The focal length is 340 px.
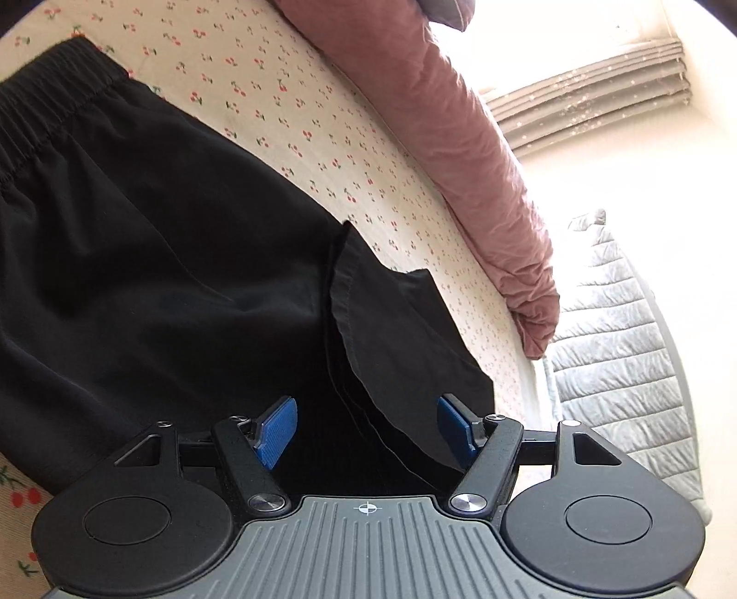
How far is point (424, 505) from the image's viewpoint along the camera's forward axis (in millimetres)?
60

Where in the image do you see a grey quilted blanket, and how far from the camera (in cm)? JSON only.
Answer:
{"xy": [621, 346], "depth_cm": 115.8}

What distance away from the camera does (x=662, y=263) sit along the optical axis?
1.298 m

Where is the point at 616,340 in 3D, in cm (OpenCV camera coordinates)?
(104.4, 9.7, 118.3)

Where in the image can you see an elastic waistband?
(41,96)

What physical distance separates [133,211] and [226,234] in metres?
0.059

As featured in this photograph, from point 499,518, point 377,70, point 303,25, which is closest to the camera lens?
point 499,518

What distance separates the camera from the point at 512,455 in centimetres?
7.7

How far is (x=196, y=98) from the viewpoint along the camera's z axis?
0.179 meters

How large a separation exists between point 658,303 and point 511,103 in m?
1.636

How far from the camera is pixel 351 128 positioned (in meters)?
0.385

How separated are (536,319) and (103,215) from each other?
3.580ft

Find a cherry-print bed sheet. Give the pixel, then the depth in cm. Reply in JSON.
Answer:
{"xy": [286, 92], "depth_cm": 28.0}

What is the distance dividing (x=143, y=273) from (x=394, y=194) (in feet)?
1.210

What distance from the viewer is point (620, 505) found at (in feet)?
0.161

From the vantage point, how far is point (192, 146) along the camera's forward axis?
151mm

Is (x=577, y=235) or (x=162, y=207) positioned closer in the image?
(x=162, y=207)

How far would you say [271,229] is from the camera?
197mm

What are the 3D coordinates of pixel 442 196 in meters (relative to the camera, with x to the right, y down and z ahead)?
(0.147, -0.243, 0.648)

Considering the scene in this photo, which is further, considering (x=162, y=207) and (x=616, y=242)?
(x=616, y=242)

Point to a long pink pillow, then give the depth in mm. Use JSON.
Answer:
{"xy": [460, 138], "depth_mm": 520}
